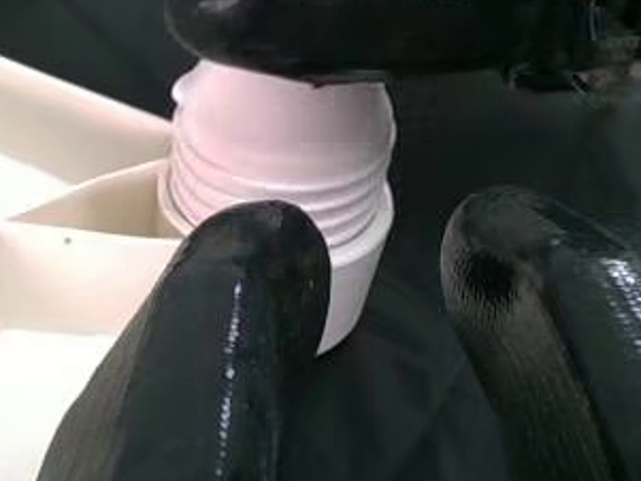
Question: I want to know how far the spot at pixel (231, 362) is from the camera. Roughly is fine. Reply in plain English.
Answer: That's 7 cm.

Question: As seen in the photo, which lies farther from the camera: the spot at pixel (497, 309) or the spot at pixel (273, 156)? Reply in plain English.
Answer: The spot at pixel (273, 156) is farther.

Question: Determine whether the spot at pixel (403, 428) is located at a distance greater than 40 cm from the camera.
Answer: No.

